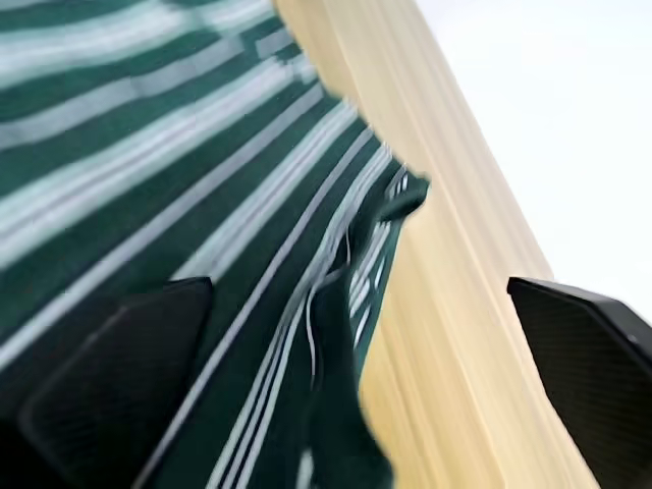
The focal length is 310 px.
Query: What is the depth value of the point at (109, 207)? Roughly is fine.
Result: 12 centimeters
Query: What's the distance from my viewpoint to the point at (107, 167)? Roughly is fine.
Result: 13 centimeters
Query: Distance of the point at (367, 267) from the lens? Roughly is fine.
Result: 19 centimeters
